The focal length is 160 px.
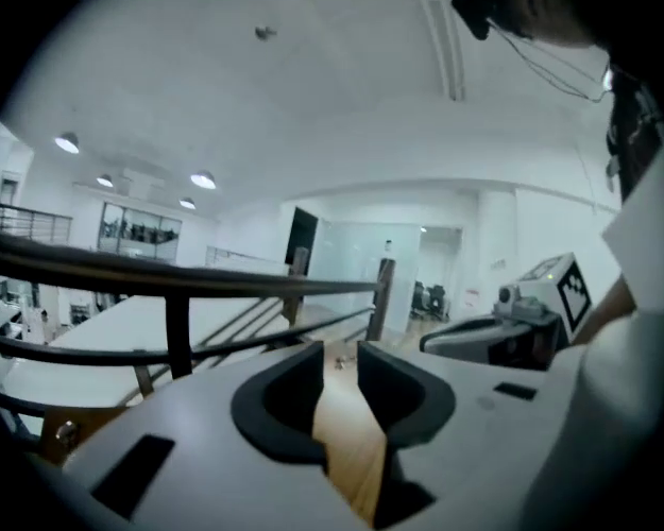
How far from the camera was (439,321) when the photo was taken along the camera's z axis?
169.29 inches

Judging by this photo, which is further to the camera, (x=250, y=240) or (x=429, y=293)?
(x=429, y=293)

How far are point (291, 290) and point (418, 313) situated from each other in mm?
5358

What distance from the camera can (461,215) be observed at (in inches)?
101.73

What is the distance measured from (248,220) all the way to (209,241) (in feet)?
8.656

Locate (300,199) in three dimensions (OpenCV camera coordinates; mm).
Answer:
(-561, -1163, 2665)

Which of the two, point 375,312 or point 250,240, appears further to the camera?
point 250,240

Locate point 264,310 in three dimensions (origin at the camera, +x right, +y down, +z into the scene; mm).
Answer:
(-932, 621, 2077)

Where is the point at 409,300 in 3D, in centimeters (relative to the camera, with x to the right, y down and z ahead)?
(163.5, 73.6, 315.5)

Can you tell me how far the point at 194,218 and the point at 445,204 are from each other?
751.3 cm

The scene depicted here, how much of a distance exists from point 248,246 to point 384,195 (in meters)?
3.571

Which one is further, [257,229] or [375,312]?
[257,229]

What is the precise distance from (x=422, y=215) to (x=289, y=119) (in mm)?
3140

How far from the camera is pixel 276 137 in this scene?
2414mm

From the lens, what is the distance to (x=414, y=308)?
4.870 metres

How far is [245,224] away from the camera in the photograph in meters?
4.029

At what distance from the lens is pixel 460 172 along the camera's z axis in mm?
1171

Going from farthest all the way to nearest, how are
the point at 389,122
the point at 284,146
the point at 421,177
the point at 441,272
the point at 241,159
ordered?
the point at 441,272 → the point at 241,159 → the point at 284,146 → the point at 389,122 → the point at 421,177

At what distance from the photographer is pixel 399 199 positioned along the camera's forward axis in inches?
129.43

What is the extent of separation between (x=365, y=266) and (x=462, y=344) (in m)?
3.724

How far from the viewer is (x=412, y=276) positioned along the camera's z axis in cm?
317.2

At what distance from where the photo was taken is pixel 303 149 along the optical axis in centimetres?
244.3

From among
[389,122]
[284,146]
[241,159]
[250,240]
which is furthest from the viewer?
[250,240]
